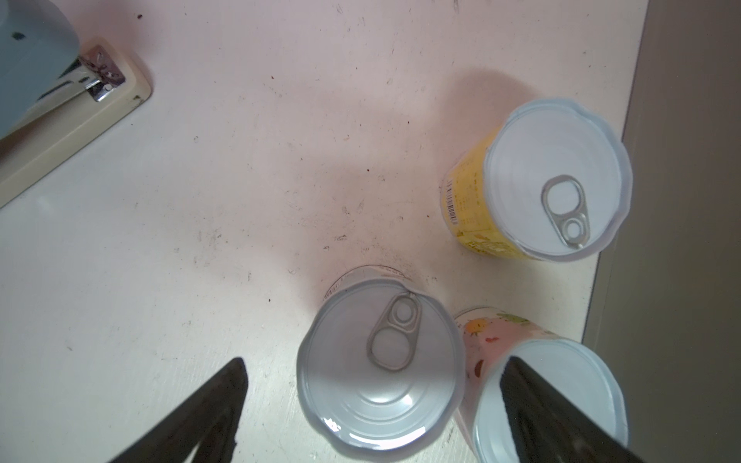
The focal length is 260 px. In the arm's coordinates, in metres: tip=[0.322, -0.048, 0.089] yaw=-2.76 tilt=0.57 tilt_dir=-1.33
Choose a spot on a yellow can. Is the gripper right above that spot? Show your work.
Yellow can: pixel (557, 180)
Where the gripper would land: (366, 355)
Gap right in the picture ≈ 0.092 m
Gap up in the picture ≈ 0.074 m
Picture right, in the arm's axes = (cos(yaw), sin(yaw)) = (cos(-2.76), sin(-2.76)) = (-0.928, -0.372)
Picture up, in the arm's axes = (-sin(yaw), cos(yaw)) = (0.372, -0.928)
Move = gap right · picture right + gap up · picture up = 0.092 · (-0.928, -0.372) + 0.074 · (0.372, -0.928) = (-0.058, -0.103) m
New position = tip + move = (0.322, -0.048) + (-0.058, -0.103) = (0.264, -0.151) m
Length of the move = √((-0.058)² + (-0.103)²) = 0.118 m
Lined up (within 0.02 m)? 0.118 ≥ 0.02, so no
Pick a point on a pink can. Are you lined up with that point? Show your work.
Pink can: pixel (485, 340)
Where the gripper would land: (366, 355)
Gap right in the picture ≈ 0.064 m
Gap up in the picture ≈ -0.001 m
Picture right, in the arm's axes = (cos(yaw), sin(yaw)) = (cos(-2.76), sin(-2.76)) = (-0.928, -0.372)
Picture up, in the arm's axes = (-sin(yaw), cos(yaw)) = (0.372, -0.928)
Move = gap right · picture right + gap up · picture up = 0.064 · (-0.928, -0.372) + (-0.001) · (0.372, -0.928) = (-0.060, -0.023) m
New position = tip + move = (0.322, -0.048) + (-0.060, -0.023) = (0.262, -0.071) m
Length of the move = √((-0.060)² + (-0.023)²) = 0.064 m
Lined up (within 0.02 m)? 0.064 ≥ 0.02, so no
